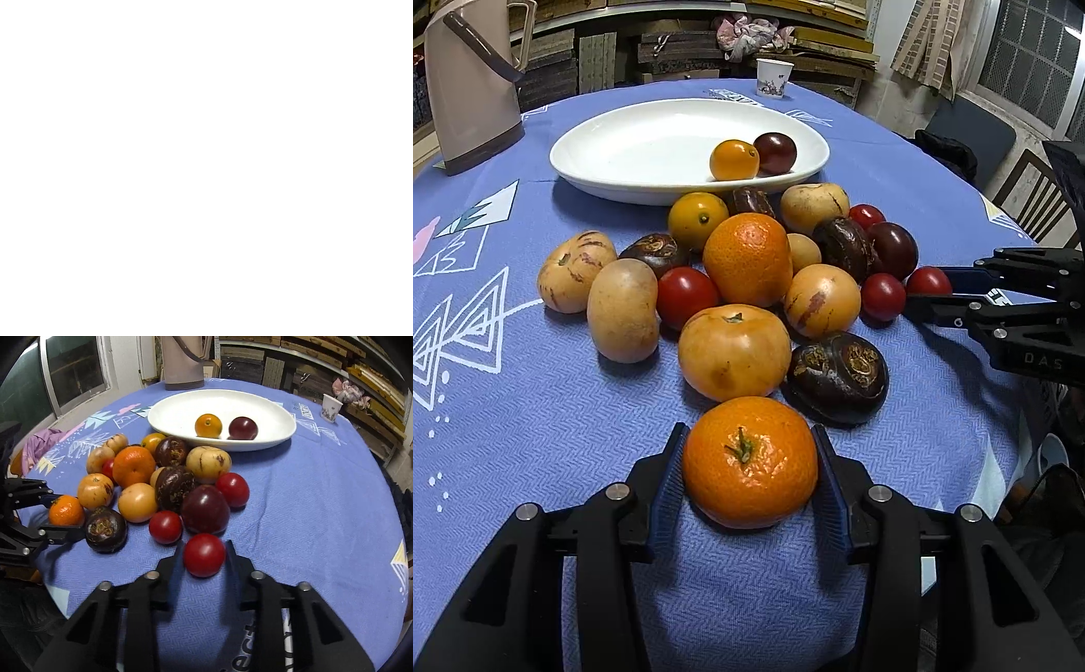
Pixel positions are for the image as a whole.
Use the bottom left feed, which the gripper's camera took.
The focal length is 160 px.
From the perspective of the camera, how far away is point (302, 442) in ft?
0.753

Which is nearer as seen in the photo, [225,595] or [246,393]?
[225,595]

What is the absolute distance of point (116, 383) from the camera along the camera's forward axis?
0.952 metres

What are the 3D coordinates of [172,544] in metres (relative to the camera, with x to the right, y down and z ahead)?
(-0.026, 0.032, 0.130)

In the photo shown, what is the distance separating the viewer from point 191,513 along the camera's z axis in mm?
114

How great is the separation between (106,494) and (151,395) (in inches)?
19.16

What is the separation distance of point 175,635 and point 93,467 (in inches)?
7.65

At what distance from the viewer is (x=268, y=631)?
0.136 ft

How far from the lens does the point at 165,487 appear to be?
0.124 m

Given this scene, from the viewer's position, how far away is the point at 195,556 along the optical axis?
0.101 meters

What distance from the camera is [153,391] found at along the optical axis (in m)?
0.473

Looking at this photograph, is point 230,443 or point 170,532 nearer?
point 170,532

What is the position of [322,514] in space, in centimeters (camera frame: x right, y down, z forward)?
(13.2, 0.9, 14.1)

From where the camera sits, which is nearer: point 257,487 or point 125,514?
point 125,514

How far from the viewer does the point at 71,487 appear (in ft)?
0.579

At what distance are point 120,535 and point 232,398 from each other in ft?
1.175

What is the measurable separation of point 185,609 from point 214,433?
0.631 feet
